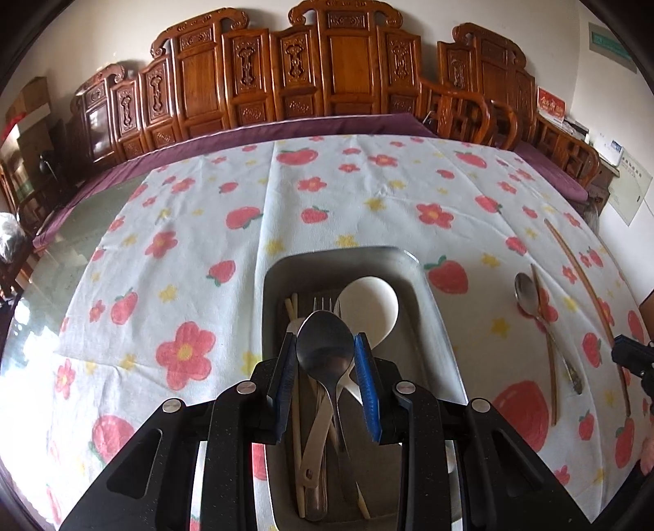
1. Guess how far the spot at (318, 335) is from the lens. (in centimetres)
12.8 cm.
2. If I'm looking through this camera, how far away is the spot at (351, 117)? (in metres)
0.919 m.
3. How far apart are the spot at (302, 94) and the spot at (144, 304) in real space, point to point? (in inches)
42.8 in.
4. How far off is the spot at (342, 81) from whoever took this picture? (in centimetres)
87.3 cm.
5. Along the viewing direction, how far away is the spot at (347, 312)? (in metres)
0.201 m.
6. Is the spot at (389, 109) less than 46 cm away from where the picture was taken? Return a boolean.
False
